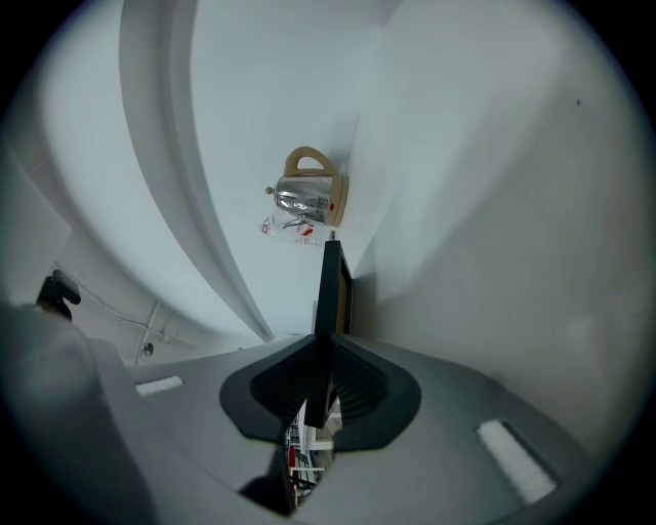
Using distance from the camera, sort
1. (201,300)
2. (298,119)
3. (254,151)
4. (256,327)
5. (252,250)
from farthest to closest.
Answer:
(256,327)
(201,300)
(252,250)
(254,151)
(298,119)

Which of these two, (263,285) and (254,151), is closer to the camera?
(254,151)

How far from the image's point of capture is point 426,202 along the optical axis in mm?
98

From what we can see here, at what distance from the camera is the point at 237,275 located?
1.043 m

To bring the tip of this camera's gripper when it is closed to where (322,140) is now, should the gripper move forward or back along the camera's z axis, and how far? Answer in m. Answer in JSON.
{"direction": "forward", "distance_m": 0.294}

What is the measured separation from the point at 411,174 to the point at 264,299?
150.4cm

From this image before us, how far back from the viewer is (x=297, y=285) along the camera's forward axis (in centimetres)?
112.5

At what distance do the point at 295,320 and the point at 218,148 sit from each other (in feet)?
6.261

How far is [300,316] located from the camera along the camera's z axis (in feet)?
5.692

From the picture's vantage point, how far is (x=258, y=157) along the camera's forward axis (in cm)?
43.5

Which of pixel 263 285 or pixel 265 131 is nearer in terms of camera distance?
pixel 265 131

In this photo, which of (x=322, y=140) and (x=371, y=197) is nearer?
(x=371, y=197)

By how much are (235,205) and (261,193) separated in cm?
15.2

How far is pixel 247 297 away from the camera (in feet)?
4.479

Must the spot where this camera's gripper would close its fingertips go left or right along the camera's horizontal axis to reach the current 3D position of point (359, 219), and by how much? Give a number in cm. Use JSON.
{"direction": "right", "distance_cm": 6.3}

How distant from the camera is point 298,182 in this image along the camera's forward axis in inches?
15.03

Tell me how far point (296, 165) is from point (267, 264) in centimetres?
67.9

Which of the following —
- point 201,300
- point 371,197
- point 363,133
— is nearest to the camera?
point 371,197

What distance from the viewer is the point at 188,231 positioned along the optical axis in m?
0.598

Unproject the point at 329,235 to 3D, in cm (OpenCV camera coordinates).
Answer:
(0.1, -10.5, 61.5)

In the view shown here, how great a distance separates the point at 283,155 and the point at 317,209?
0.240 meters

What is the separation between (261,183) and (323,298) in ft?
1.844

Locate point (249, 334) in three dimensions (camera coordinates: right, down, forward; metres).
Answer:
(-1.287, 1.186, 2.183)

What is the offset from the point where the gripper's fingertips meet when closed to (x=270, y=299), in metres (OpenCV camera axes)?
(-0.553, 0.312, 1.270)

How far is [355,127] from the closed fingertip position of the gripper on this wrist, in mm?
519

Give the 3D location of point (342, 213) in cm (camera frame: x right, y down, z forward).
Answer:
(3.6, -12.7, 40.0)

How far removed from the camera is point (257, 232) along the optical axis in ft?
2.336
